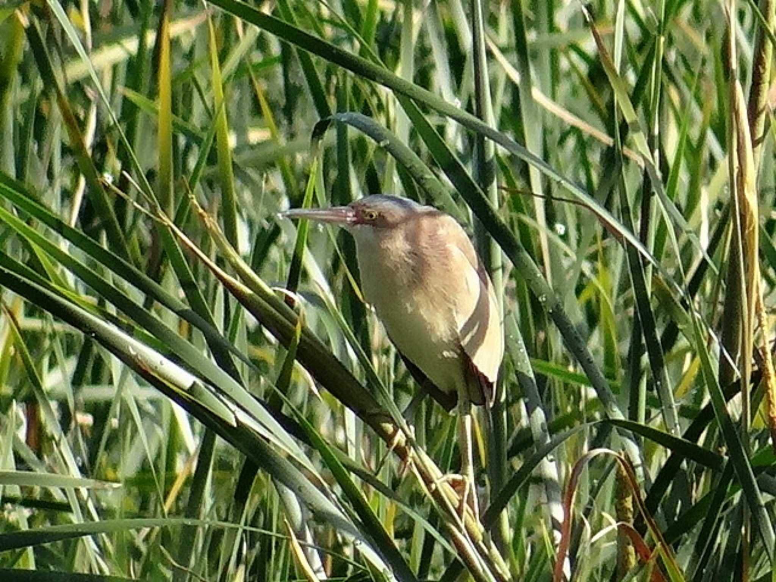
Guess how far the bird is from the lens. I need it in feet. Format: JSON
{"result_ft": 4.5}
